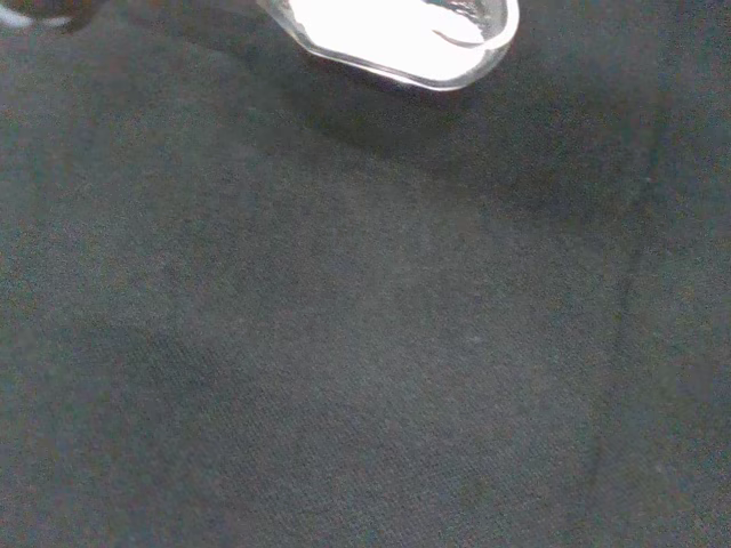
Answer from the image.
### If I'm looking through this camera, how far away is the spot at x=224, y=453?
12.8cm.

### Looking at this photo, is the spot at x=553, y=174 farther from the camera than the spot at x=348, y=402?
Yes.

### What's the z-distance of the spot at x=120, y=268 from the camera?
14.5cm.

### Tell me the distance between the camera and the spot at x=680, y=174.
16.7cm.

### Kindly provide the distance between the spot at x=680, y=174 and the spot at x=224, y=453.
12.2cm.

